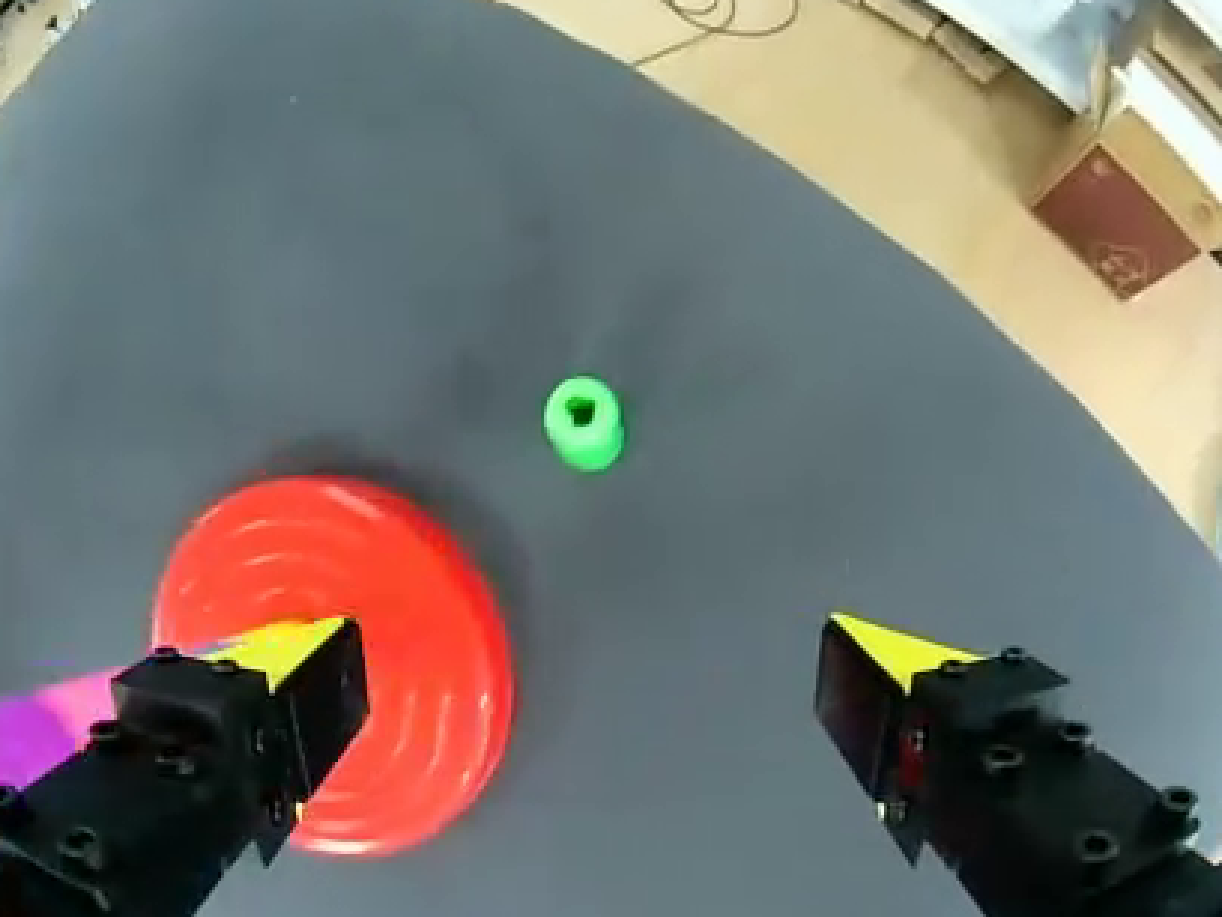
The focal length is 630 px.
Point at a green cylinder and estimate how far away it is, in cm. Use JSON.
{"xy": [584, 422], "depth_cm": 22.0}
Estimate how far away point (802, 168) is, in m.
1.094
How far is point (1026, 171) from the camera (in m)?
1.091
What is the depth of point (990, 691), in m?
0.067
